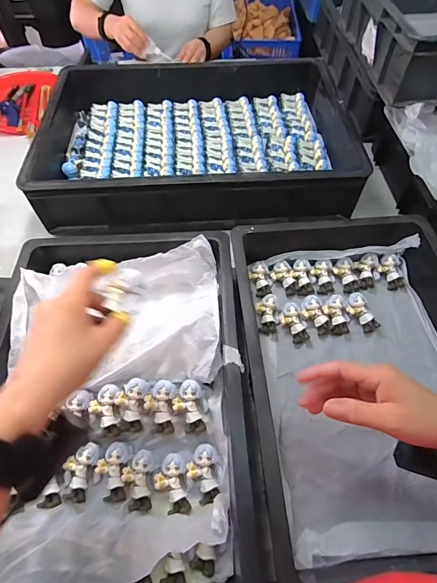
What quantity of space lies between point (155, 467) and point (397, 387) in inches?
11.25

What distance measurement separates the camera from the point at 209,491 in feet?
1.286

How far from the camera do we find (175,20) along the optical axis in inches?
41.31

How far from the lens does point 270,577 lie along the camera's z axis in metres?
0.295

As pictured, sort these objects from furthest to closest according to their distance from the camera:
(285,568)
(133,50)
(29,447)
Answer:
(133,50) > (285,568) > (29,447)

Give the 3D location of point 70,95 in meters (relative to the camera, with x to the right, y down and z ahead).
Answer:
(-0.329, -0.437, 0.748)

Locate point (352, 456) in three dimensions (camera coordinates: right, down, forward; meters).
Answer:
(0.164, 0.203, 0.415)

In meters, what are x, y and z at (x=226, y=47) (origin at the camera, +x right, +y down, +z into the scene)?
(0.027, -0.811, 1.116)

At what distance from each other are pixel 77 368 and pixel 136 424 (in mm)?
185

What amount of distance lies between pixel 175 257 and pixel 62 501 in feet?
1.067

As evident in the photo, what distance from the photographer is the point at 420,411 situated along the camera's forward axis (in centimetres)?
28.6

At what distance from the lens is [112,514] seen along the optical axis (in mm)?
376

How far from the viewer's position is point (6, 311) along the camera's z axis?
44.1 cm

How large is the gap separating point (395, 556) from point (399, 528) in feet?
0.084

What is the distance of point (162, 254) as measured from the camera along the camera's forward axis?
0.460 meters

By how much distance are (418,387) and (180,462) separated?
0.270 metres

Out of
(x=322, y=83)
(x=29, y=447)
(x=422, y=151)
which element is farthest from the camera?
(x=322, y=83)

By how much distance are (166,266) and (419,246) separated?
38.2cm

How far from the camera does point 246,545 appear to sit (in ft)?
1.015

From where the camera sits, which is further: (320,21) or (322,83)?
(320,21)

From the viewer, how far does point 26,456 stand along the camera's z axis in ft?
0.801

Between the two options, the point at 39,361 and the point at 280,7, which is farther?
the point at 280,7
